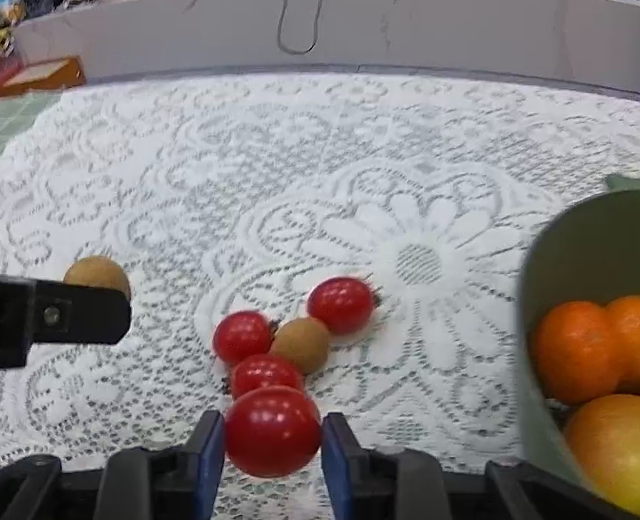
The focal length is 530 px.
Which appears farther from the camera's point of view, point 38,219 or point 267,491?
point 38,219

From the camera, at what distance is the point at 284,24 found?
1.64 metres

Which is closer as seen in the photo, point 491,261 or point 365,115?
point 491,261

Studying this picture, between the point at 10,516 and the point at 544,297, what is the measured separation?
0.20 meters

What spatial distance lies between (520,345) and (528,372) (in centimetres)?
1.1

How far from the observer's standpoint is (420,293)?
0.968ft

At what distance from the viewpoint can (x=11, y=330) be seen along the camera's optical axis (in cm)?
8.9

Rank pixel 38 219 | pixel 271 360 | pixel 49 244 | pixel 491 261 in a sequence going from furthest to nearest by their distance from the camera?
pixel 38 219 > pixel 49 244 > pixel 491 261 > pixel 271 360

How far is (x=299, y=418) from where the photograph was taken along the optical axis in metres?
0.13

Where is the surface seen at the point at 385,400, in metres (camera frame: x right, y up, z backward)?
(0.031, -0.065, -0.244)

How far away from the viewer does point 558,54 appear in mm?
1493

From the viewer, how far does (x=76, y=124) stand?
1.762ft

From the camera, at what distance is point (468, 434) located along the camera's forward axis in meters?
0.23

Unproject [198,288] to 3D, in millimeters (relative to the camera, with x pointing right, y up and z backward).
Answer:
(-72, -17, -314)

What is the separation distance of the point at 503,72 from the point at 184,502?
5.715 ft

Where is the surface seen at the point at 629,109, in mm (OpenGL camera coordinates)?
(322, 159, -473)

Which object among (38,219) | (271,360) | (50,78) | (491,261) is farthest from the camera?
(50,78)

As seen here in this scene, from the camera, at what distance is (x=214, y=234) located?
1.155 feet

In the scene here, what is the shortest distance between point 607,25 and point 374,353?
1.62 meters

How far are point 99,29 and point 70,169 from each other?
162.7 centimetres

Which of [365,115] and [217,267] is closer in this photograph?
[217,267]

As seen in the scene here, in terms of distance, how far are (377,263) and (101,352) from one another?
0.17 metres

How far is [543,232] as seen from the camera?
0.656 ft
